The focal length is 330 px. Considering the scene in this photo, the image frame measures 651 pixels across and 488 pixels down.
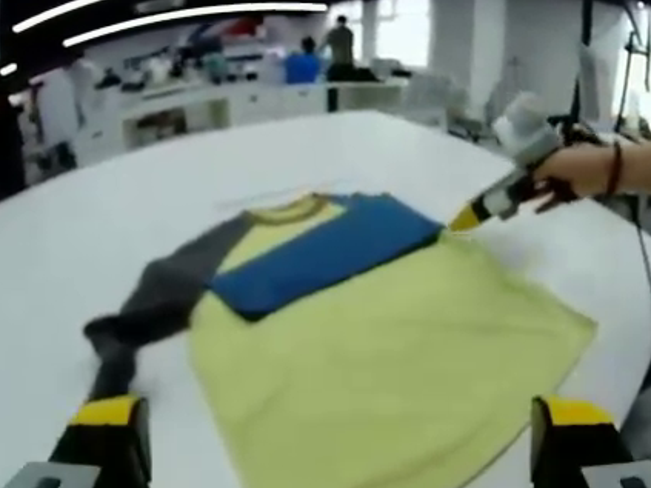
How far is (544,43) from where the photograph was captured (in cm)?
305.9

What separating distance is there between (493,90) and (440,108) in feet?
5.983

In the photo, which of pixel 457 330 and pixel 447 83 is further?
pixel 447 83

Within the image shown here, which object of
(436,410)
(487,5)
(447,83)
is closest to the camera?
(436,410)

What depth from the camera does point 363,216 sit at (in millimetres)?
465

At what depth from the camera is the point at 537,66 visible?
3.280 m

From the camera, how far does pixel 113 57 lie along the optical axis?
13.610 ft

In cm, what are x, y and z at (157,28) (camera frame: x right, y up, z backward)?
(-300.3, 388.4, -432.9)

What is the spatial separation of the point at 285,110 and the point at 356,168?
1.937 metres

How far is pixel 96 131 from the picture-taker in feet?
5.518

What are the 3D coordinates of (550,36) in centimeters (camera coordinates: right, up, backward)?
(294.2, 286.1, -292.8)

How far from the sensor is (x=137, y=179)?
666 millimetres

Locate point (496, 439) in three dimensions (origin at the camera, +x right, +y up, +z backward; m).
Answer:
(0.125, -0.142, -0.184)

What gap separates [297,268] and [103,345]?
0.721ft

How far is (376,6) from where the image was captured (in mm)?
4770

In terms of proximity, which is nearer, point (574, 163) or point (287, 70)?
point (574, 163)

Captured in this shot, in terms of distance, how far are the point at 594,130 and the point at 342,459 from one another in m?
0.923

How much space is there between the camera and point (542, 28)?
297.3 cm

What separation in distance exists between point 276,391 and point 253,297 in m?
0.113

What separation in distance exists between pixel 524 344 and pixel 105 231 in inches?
24.07

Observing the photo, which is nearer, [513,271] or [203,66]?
[513,271]

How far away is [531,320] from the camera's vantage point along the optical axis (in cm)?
28.3

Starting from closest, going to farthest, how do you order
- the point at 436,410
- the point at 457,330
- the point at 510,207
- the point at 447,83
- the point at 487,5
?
1. the point at 436,410
2. the point at 457,330
3. the point at 510,207
4. the point at 447,83
5. the point at 487,5
